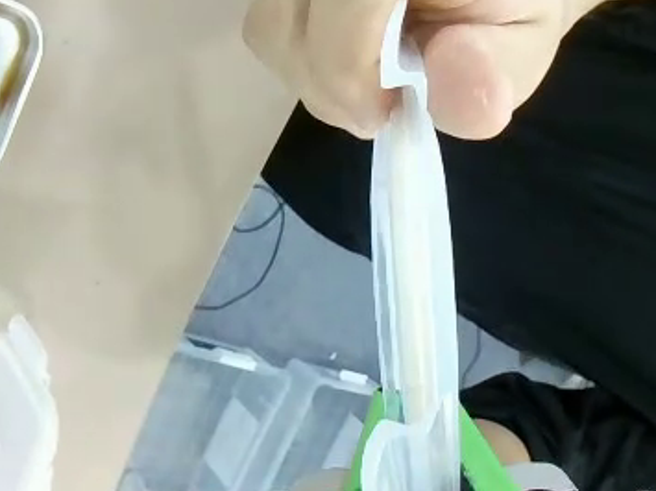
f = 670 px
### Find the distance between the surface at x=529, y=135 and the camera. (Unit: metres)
Around 0.495 m.

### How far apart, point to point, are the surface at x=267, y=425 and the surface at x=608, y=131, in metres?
1.434 m

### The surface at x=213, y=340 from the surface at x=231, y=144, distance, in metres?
Close to 1.191 m.

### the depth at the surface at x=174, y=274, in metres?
Its depth is about 0.582 m.

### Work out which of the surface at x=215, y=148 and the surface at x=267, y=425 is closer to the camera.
The surface at x=215, y=148 is the nearer one.

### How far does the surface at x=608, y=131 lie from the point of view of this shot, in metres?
Its depth is about 0.449 m.

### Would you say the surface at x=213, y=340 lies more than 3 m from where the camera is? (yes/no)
no

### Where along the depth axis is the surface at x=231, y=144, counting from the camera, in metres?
Looks like 0.569 m.

